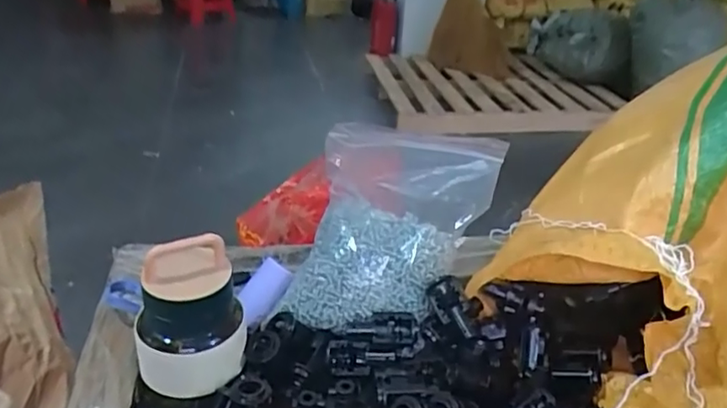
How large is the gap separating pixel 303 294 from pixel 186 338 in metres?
0.100

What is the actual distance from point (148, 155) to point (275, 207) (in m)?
1.890

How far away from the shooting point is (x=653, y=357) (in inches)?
14.38

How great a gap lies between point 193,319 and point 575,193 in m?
0.313

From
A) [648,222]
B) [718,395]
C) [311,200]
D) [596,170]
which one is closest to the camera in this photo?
[718,395]

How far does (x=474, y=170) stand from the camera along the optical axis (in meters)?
0.528

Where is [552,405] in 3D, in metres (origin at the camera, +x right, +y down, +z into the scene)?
(0.131, 0.139, 0.406)

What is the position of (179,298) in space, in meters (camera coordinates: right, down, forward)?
(-0.121, 0.062, 0.386)

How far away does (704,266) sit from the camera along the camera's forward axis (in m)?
0.437

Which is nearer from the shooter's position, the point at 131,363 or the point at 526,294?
the point at 131,363

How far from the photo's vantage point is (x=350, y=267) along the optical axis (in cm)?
46.2

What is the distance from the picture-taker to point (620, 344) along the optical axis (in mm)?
479

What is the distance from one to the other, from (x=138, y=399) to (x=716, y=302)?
1.368 ft

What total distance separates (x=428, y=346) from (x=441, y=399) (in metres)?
0.072

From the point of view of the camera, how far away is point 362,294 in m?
0.457

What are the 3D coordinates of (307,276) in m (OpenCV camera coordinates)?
(-0.046, 0.059, 0.478)

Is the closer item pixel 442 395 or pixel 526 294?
pixel 442 395

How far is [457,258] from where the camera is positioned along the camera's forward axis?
58.2 centimetres

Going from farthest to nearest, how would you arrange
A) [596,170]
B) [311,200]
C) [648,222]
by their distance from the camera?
[311,200] → [596,170] → [648,222]

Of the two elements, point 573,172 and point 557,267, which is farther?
point 573,172

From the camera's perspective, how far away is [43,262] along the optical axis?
934 mm

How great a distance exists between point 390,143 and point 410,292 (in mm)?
126

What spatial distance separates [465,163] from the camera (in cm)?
52.5
